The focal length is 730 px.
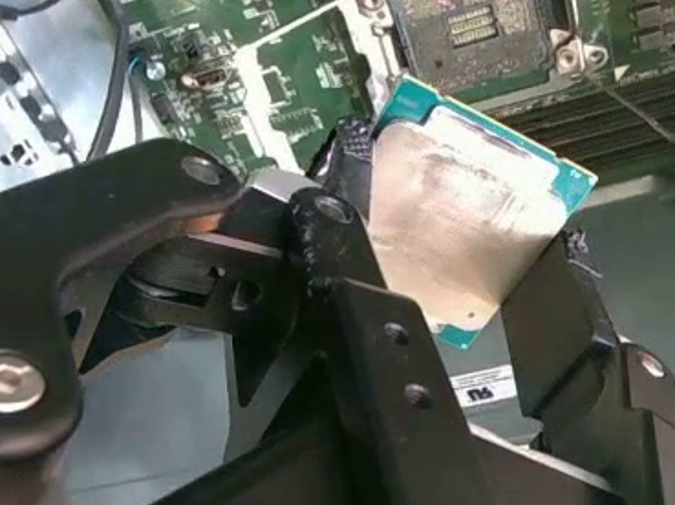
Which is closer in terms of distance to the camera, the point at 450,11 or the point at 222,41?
the point at 450,11

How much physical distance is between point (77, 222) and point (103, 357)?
0.066ft

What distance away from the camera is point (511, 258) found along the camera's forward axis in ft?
0.49

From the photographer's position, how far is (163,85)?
323mm

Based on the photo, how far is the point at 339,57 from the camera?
1.010 ft

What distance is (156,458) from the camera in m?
0.29

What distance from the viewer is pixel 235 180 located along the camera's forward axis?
108 millimetres

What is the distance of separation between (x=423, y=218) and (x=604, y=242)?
188 mm

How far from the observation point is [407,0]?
0.29 m

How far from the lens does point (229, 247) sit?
10.4cm

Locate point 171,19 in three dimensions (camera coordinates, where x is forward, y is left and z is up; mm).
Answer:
(306, 68, 96)

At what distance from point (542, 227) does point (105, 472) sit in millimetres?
218

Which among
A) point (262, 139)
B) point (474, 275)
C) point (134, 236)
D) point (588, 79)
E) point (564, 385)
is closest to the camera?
point (134, 236)

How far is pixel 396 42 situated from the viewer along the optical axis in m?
0.30

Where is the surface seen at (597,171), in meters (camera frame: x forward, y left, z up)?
(0.325, -0.119, 0.037)

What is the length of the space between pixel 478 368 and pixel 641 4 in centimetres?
15.9

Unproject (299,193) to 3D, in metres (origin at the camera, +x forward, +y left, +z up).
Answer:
(0.117, 0.006, 0.009)

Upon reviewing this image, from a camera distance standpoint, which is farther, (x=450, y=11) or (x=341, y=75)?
(x=341, y=75)

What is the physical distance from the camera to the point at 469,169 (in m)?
0.14

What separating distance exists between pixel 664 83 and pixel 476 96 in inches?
3.16

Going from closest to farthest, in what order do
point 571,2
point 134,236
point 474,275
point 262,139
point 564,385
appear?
point 134,236, point 564,385, point 474,275, point 571,2, point 262,139

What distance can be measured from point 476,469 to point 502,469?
0.01 m

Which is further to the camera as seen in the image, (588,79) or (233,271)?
(588,79)
